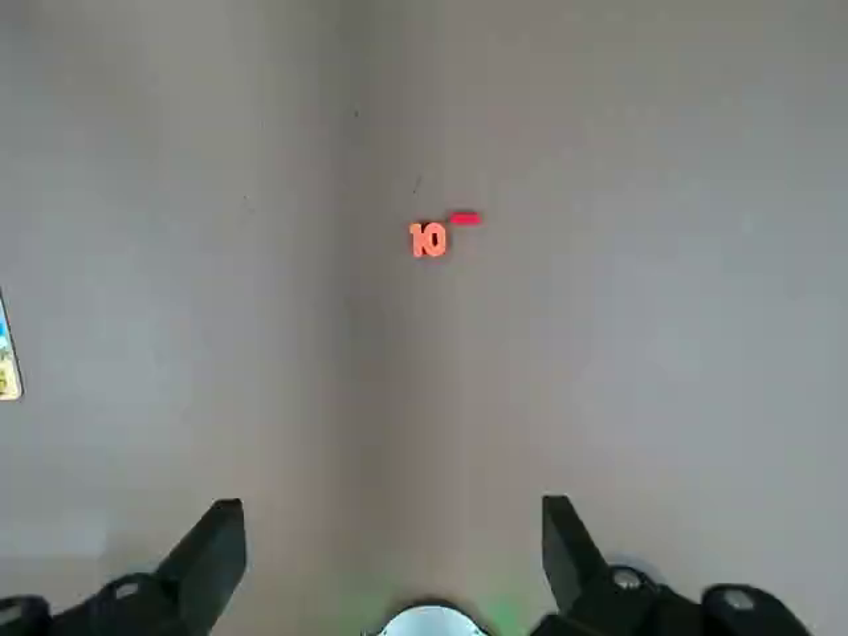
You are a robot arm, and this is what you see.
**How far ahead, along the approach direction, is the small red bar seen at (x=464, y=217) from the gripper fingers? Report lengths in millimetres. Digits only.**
431

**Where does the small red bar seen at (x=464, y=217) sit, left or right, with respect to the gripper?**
right

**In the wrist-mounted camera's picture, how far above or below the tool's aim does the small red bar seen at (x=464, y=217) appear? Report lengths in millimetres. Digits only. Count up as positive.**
119

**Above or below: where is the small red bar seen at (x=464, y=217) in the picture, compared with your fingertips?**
above

